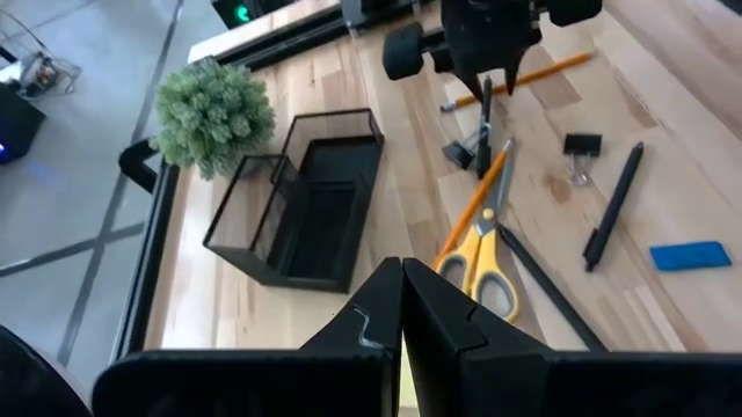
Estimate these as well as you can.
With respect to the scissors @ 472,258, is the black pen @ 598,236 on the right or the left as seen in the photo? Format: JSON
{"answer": "right"}
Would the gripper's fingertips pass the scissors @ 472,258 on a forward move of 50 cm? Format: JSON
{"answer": true}
